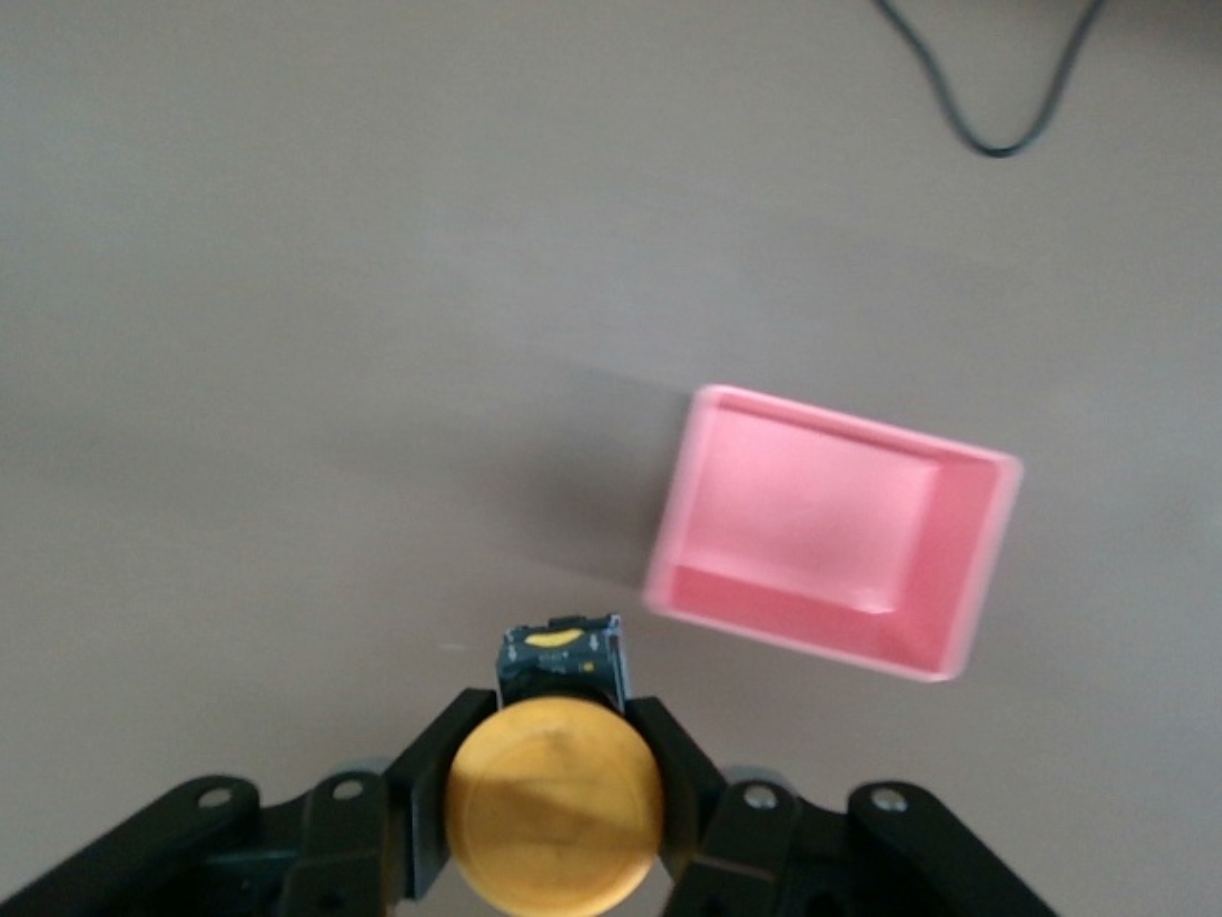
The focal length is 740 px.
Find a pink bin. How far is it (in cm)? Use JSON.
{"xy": [829, 556], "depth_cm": 40.1}
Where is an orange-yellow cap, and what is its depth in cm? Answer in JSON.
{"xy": [554, 803], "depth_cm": 12.5}
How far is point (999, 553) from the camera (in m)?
0.397
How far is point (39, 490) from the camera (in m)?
0.418
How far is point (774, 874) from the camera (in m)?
0.091
